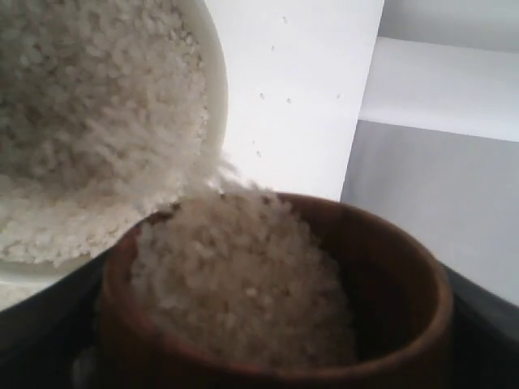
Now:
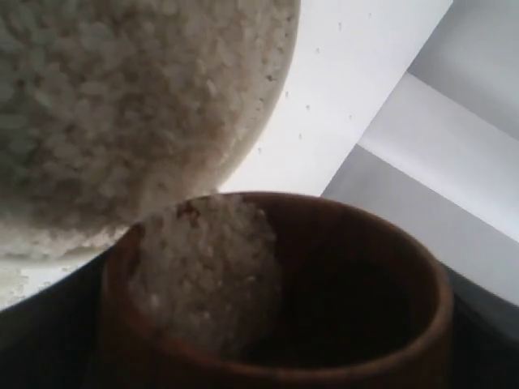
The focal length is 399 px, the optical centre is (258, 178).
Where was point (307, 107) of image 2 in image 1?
[289, 100]
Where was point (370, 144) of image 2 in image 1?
[373, 115]
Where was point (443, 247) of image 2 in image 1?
[486, 183]
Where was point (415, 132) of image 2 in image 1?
[409, 86]
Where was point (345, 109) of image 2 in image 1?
[330, 91]
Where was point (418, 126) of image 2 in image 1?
[409, 80]
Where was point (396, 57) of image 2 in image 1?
[360, 27]
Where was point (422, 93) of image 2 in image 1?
[401, 49]
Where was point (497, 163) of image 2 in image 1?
[497, 81]
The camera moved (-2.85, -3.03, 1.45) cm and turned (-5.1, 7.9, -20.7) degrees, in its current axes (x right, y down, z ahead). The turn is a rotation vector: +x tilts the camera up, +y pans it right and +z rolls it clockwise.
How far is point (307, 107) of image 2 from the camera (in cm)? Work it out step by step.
In image 1: (289, 100)
Lens distortion: small
Corrected for the turn = (289, 100) rotated by (5.1, -7.9, 20.7) degrees = (268, 70)
Disparity in x = 268 − 307 = -39 px
Pixels from centre = 268 − 258 = 10 px
Depth = (focal length × move right − pixels from centre × move ahead) / disparity = (399 × (-2.85) − 10 × 1.45) / (-39) = (-1137.15 − 14.5) / (-39) = -1151.65 / (-39) = 29.5 cm
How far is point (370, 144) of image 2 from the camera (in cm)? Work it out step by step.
In image 1: (373, 115)
Lens distortion: small
Corrected for the turn = (373, 115) rotated by (5.1, -7.9, 20.7) degrees = (338, 116)
Disparity in x = 338 − 370 = -32 px
Pixels from centre = 338 − 258 = 80 px
Depth = (focal length × move right − pixels from centre × move ahead) / disparity = (399 × (-2.85) − 80 × 1.45) / (-32) = (-1137.15 − 116) / (-32) = -1253.15 / (-32) = 39.2 cm
